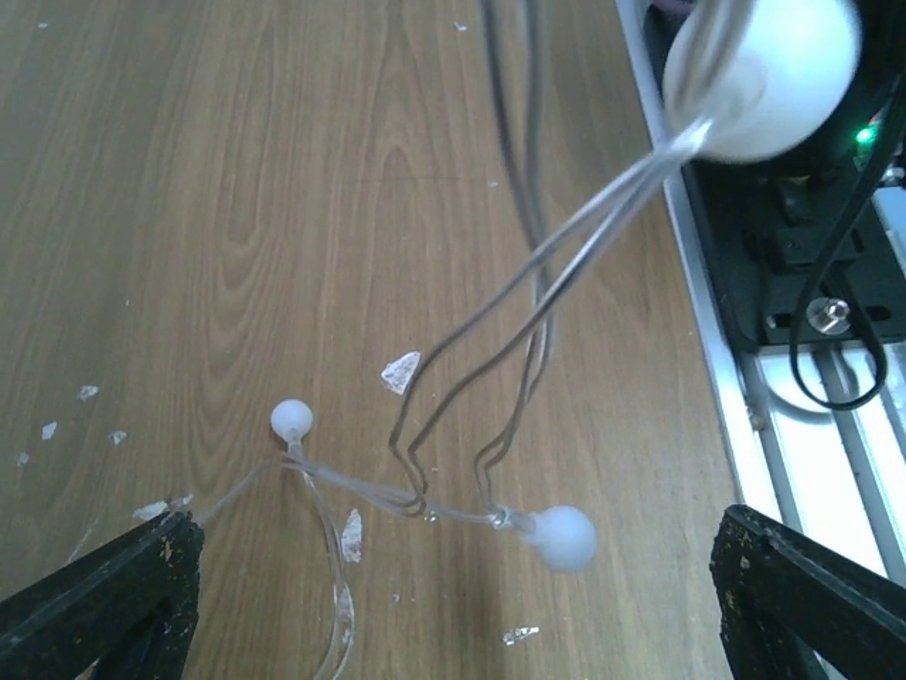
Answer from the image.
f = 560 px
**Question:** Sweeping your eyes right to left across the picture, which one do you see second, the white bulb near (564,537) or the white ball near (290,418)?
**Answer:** The white ball

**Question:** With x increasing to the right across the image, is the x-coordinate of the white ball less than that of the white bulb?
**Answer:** Yes

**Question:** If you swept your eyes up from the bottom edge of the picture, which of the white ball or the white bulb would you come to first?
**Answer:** The white bulb

